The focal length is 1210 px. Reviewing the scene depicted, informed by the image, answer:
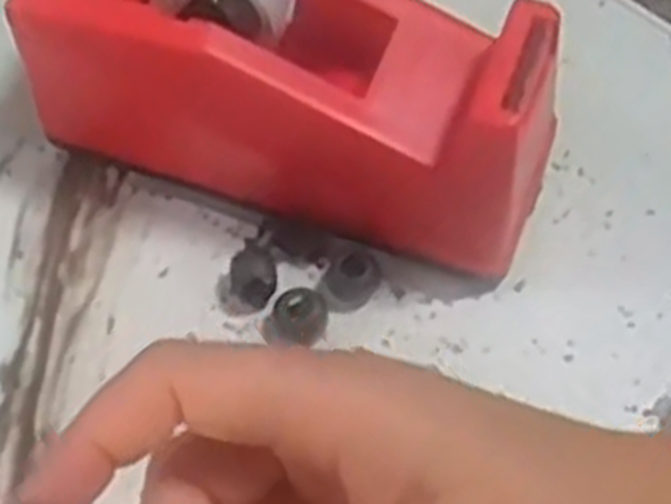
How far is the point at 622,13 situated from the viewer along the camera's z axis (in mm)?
404

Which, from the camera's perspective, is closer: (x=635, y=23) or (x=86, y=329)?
(x=86, y=329)

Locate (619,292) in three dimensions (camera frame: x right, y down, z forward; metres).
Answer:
(0.082, 0.012, 0.356)

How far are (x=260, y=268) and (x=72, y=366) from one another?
0.06 meters

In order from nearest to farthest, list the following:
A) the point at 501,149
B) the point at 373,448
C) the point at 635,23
the point at 373,448 < the point at 501,149 < the point at 635,23

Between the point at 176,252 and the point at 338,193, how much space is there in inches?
2.11

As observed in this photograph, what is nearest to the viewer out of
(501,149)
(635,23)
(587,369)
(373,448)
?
(373,448)

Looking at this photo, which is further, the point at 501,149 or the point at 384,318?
the point at 384,318

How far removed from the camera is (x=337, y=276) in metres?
0.35

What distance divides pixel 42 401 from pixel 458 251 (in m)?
0.13

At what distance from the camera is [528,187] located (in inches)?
13.70

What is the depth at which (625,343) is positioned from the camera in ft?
1.14

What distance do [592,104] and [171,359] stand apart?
19.6cm

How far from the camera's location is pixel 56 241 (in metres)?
0.36

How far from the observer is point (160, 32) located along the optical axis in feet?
1.05

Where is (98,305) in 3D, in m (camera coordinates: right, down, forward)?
(-0.070, 0.016, 0.352)

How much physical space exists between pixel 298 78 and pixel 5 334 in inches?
4.52

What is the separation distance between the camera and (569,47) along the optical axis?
15.60 inches

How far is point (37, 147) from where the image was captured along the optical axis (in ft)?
1.25

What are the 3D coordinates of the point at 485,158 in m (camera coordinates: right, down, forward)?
(0.039, -0.024, 0.318)

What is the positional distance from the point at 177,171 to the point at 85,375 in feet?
0.22

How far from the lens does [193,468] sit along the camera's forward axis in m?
0.26

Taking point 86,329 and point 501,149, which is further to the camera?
point 86,329
